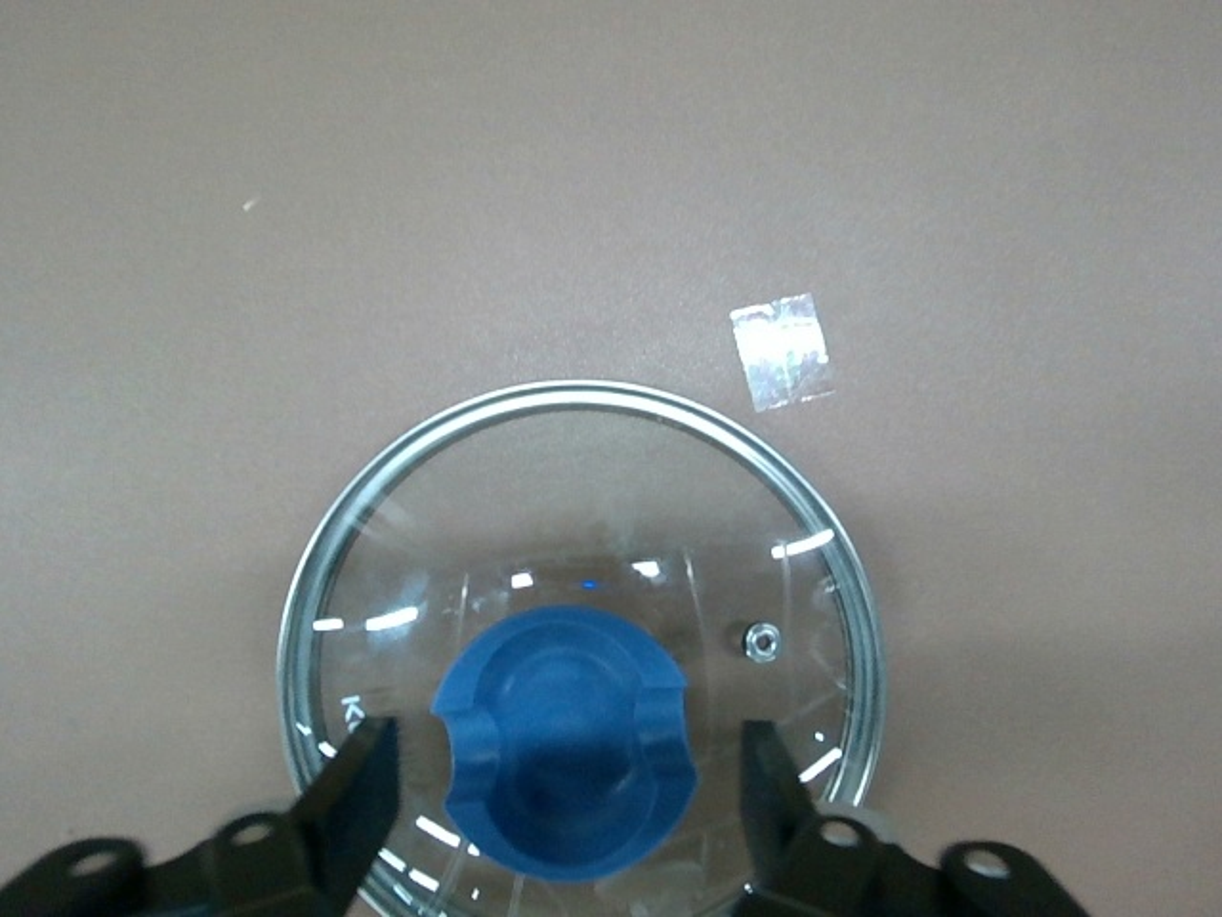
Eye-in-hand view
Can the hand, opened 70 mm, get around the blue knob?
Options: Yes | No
Yes
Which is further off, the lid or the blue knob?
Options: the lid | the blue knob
the lid
